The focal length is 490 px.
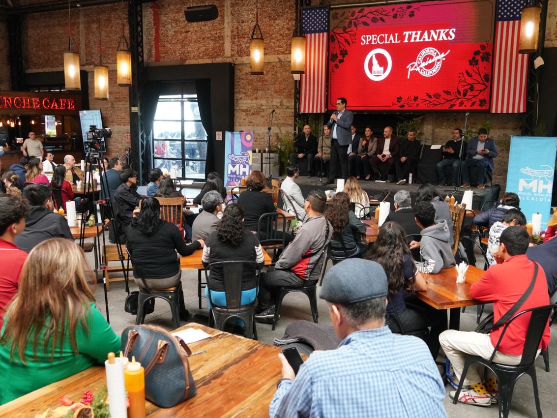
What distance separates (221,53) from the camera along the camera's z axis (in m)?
13.0

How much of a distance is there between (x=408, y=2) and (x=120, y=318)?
28.3 ft

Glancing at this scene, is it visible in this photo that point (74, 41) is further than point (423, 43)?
Yes

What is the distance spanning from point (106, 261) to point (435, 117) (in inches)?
314

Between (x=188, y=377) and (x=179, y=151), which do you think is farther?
(x=179, y=151)

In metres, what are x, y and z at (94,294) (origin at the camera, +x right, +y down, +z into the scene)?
(-0.74, 0.35, 2.00)

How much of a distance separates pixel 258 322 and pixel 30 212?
2162mm

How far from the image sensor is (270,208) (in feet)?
18.5

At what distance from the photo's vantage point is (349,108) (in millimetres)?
11022

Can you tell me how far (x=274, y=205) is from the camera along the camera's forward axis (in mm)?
5781

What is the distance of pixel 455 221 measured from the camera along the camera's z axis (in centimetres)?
595

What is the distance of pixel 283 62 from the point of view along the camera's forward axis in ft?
40.0

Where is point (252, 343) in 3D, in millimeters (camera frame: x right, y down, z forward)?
(-115, 612, 2214)

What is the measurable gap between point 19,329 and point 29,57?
16707mm

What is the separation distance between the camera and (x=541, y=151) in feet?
28.4

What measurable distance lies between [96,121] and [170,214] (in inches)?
379

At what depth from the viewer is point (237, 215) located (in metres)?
3.77

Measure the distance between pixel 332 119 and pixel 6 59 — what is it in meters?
12.0

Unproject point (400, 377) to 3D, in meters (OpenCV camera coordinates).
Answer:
(0.35, 0.48, 1.38)

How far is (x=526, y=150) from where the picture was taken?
8.78m

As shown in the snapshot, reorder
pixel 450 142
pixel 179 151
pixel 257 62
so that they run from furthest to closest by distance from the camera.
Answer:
1. pixel 179 151
2. pixel 450 142
3. pixel 257 62

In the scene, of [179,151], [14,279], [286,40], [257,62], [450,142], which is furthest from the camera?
[179,151]

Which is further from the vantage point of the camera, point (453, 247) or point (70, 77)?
point (70, 77)
